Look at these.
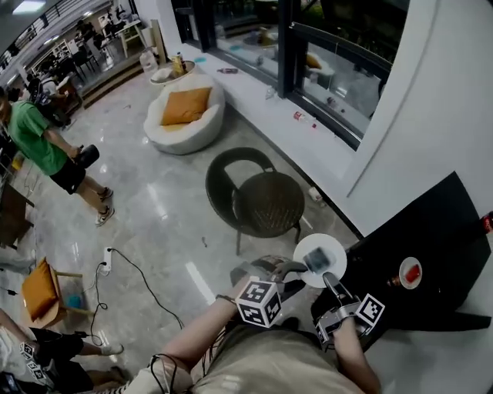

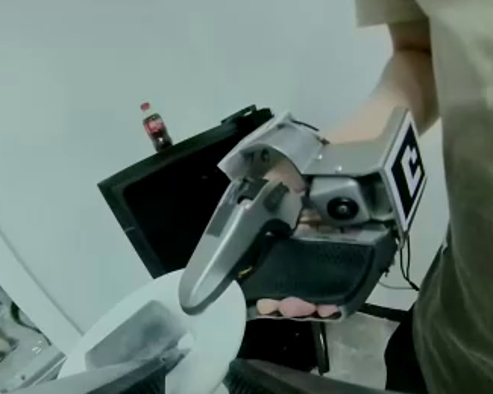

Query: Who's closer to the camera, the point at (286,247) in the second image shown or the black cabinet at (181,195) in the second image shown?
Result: point at (286,247) in the second image shown
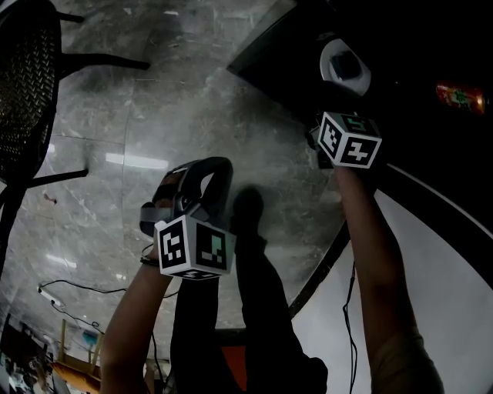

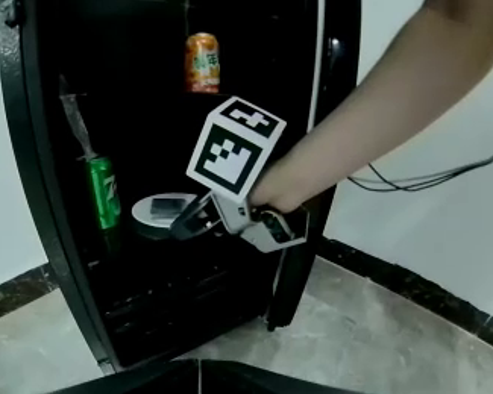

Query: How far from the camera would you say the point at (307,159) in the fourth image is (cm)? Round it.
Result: 22
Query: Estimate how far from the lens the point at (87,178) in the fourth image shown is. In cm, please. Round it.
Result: 27
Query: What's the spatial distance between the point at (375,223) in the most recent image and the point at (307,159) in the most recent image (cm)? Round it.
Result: 58
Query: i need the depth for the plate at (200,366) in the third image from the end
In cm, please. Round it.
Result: 9
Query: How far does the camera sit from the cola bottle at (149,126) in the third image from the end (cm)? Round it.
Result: 64
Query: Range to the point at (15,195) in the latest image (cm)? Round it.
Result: 34
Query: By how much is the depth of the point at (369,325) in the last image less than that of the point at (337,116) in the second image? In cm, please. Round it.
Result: 21
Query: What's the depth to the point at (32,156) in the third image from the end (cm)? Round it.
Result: 50
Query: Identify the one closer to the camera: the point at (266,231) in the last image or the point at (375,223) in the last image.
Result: point at (266,231) in the last image
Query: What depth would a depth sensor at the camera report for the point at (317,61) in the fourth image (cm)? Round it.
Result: 32
